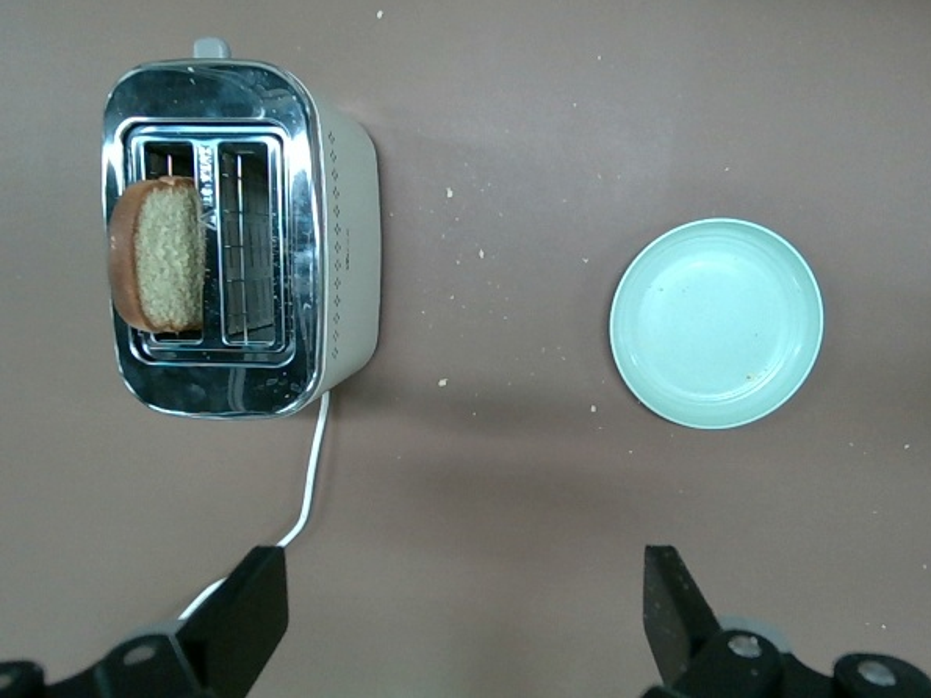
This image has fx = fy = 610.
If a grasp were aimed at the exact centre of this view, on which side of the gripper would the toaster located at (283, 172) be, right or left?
left

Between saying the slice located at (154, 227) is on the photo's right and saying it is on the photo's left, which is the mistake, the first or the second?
the first

